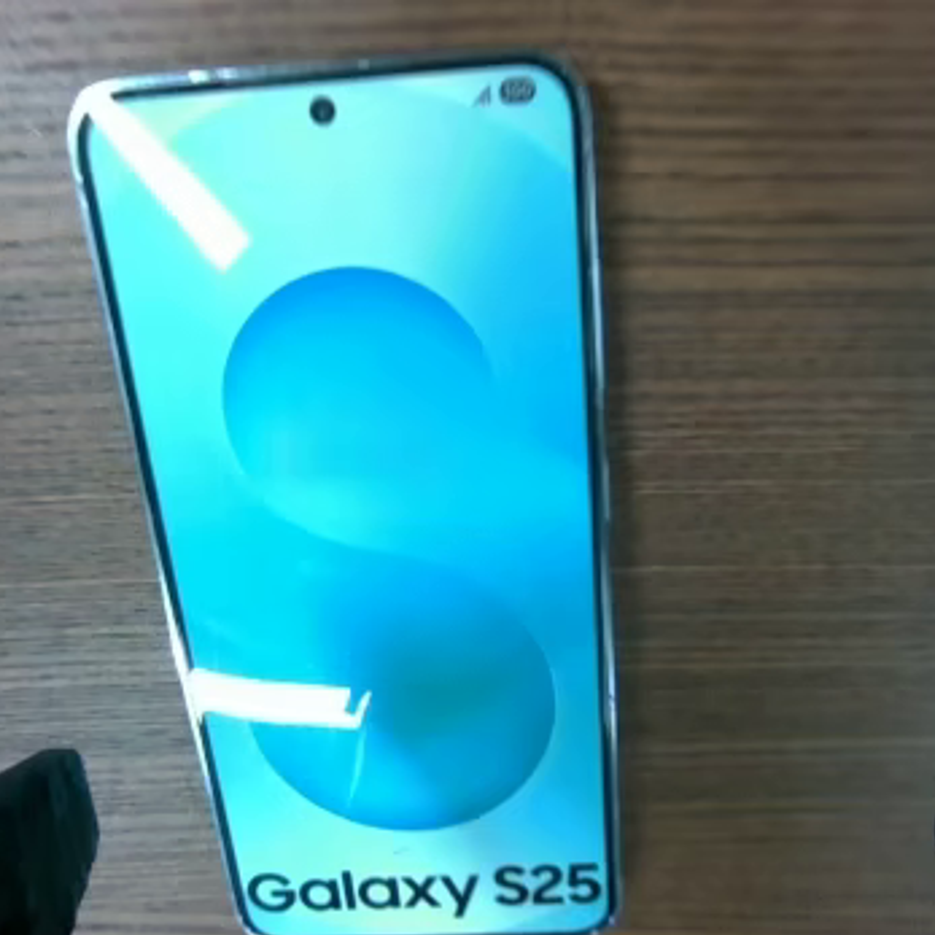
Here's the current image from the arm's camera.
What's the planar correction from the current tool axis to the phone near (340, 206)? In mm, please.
left 25; up 54
